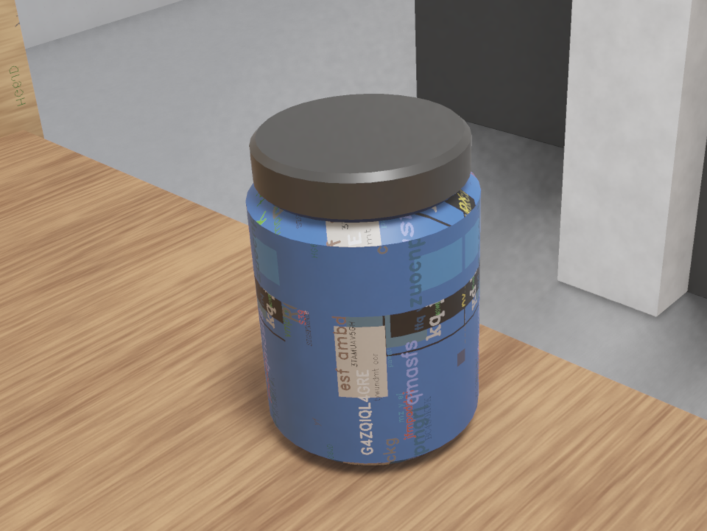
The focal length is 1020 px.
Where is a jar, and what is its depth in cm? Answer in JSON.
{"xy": [367, 274], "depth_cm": 28.7}
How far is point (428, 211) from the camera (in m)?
0.289
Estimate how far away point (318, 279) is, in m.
0.291
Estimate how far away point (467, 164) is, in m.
0.297
